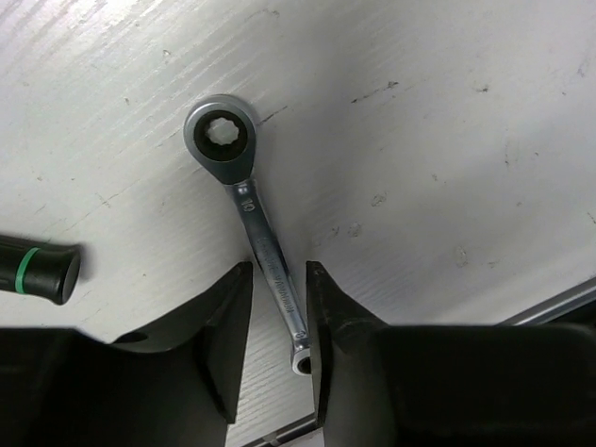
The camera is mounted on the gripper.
Question: Distance of the surface at [152, 196] from the lens? Reply in plain English.
Answer: From the viewpoint of this photo, the surface at [152, 196] is 0.125 m away.

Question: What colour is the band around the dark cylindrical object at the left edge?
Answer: The band is green.

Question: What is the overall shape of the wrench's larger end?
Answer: A round ring

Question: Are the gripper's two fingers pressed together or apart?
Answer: Apart

Question: please estimate depth for the small silver wrench seen at [243, 191]
Reply in plain English.
Answer: As far as I can tell, the small silver wrench seen at [243, 191] is 0.125 m from the camera.

